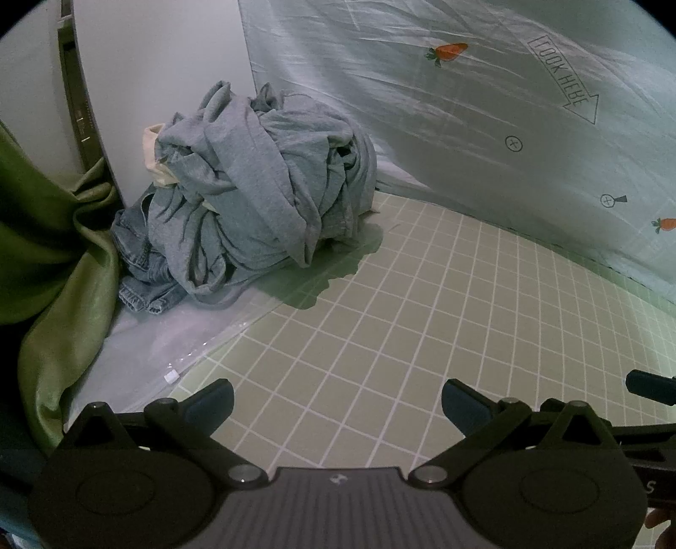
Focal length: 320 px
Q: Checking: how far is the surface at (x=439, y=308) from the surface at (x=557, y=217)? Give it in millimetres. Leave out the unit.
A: 299
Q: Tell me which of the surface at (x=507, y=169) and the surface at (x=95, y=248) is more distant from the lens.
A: surface at (x=507, y=169)
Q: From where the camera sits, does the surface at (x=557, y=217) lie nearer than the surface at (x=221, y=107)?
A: no
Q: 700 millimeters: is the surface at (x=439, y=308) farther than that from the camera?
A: no
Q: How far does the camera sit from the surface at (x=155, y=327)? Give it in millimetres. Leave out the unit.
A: 354
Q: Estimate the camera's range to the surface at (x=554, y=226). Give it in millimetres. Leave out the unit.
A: 448
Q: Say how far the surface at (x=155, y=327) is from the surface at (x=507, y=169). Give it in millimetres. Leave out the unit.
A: 572
